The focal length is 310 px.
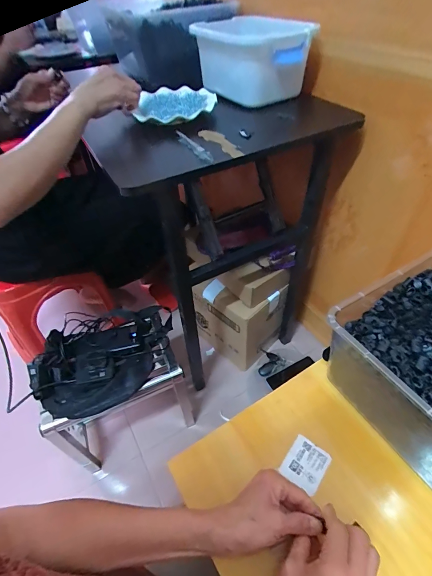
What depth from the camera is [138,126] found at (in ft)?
2.07

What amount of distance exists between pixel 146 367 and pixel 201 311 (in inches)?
13.26

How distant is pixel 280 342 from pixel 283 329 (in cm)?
6.0

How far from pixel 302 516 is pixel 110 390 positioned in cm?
48.7

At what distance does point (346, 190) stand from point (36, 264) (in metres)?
0.77

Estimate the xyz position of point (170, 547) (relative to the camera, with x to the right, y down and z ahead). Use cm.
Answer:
(-4.6, 26.2, 31.5)

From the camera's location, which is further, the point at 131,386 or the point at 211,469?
the point at 131,386

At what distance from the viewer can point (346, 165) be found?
2.300ft

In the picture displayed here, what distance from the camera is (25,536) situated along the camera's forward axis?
0.29 m

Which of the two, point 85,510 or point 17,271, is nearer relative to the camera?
point 85,510

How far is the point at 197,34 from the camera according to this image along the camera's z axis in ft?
2.41

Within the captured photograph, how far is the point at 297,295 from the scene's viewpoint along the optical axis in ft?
3.34

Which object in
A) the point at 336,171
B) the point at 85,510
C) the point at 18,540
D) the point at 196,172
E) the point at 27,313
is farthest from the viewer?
the point at 27,313

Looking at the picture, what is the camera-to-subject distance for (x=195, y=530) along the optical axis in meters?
0.32

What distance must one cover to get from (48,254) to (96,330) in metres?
0.23

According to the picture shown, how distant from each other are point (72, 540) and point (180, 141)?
57.0 centimetres

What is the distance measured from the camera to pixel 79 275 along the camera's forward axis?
2.673 feet

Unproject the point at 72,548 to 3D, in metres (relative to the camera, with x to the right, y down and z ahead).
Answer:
(-0.137, 0.249, 0.298)

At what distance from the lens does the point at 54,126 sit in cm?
51.1

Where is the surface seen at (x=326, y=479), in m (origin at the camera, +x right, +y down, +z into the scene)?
(0.154, 0.269, 0.437)

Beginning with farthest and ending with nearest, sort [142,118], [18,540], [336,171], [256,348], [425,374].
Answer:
[256,348]
[336,171]
[142,118]
[425,374]
[18,540]

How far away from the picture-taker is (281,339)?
1.12m
